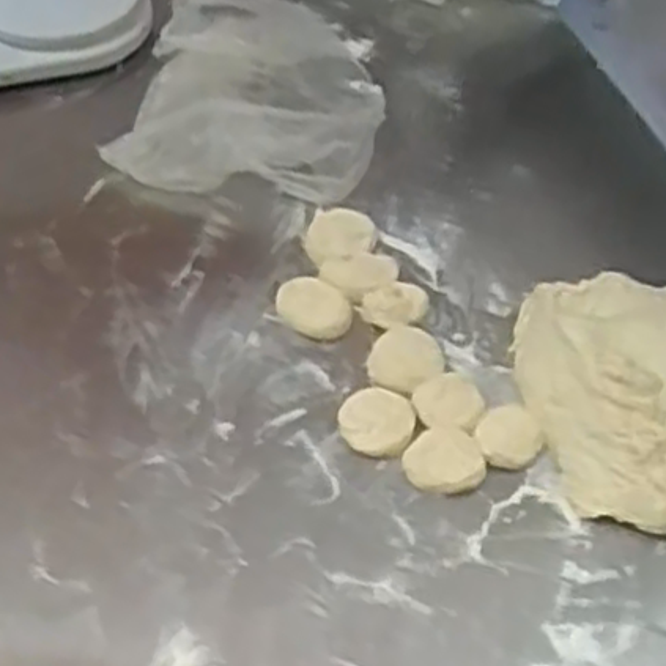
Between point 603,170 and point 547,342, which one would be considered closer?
point 547,342

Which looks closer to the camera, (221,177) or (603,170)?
(221,177)

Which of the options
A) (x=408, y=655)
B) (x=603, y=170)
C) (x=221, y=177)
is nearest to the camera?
(x=408, y=655)

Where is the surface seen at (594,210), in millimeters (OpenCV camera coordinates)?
(204, -95, 839)

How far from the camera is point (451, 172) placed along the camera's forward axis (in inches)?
33.09

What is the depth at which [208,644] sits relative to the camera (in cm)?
56.8

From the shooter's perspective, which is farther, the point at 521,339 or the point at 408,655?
the point at 521,339

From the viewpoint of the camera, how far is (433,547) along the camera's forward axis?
24.47 inches

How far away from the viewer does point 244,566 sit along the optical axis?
1.976 ft

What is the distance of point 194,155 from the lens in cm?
78.9

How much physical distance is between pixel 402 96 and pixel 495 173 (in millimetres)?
113

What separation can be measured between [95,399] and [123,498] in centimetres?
7.4

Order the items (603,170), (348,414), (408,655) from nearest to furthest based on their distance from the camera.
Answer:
1. (408,655)
2. (348,414)
3. (603,170)

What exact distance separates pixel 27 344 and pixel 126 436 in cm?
11.2

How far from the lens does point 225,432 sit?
665 millimetres

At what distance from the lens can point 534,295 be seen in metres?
0.738

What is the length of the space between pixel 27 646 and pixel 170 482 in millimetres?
131

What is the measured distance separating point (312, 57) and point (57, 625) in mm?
534

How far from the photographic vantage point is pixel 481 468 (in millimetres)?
656

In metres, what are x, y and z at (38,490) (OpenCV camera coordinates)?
(-0.177, 0.095, 0.619)

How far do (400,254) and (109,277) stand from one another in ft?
0.698

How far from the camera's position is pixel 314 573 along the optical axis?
0.605 m

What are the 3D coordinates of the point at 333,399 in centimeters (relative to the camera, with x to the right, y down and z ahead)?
(0.0, 4.4, 68.7)
